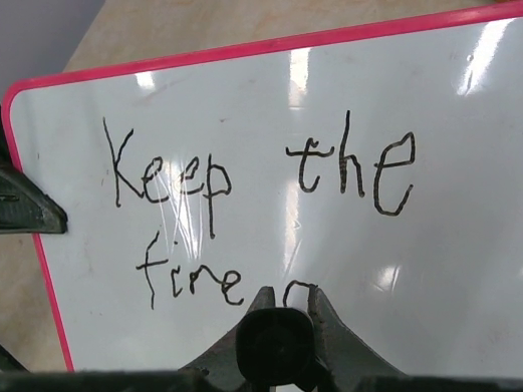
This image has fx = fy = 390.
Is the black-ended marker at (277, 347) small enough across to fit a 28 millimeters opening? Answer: Yes.
